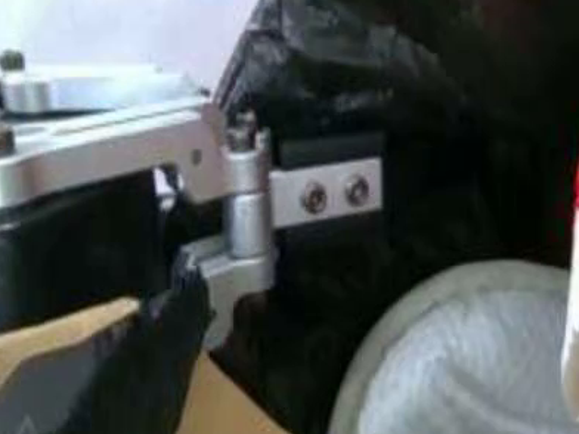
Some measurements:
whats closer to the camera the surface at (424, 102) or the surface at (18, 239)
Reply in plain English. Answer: Comparing the surface at (424, 102) with the surface at (18, 239), the nearer to the camera is the surface at (18, 239).
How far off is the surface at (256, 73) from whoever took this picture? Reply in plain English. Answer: From the viewpoint of this photo, the surface at (256, 73) is 17.5 cm away.
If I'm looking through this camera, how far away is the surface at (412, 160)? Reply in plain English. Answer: The range from the camera to the surface at (412, 160) is 18.1 cm.
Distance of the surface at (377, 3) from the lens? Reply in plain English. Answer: The depth of the surface at (377, 3) is 16.8 cm.
